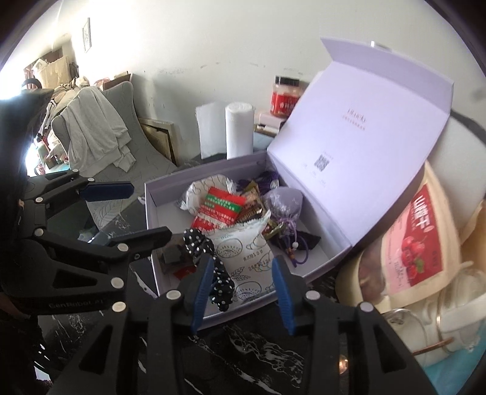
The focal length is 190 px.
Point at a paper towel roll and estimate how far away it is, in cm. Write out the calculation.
Location: (238, 131)
Opposite edges: (225, 130), (254, 130)
Size in the image = 254 - 225 = 29 px
Real size: about 5.2 cm
Depth = focal length * real size / size in the image = 190 * 5.2 / 29 = 34.1 cm
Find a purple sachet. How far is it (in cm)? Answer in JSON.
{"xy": [282, 203], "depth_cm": 25.2}
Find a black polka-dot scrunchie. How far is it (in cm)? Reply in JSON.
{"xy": [221, 281], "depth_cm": 15.7}
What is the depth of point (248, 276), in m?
0.183
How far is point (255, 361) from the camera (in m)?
0.163
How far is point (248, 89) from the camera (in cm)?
47.8
